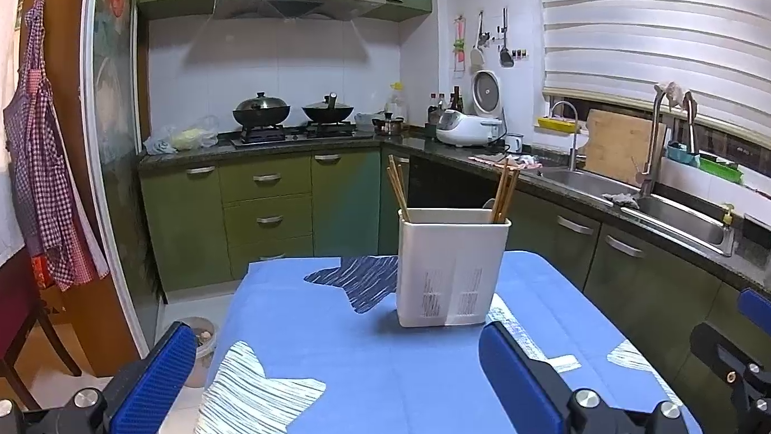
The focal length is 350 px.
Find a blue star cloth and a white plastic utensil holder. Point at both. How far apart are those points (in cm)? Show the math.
Blue star cloth: at (368, 424), depth: about 31.7 cm
White plastic utensil holder: at (452, 266), depth: about 42.9 cm
Difference in the image plane: about 19.4 cm
Depth difference = 42.9 - 31.7 = 11.2 cm
Distance = sqrt(difference in the image plane^2 + depth difference^2) = sqrt(19.4^2 + 11.2^2) = 22.4 cm
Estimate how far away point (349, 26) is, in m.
2.095
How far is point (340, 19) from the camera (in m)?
2.047
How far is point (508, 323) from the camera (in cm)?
46.3
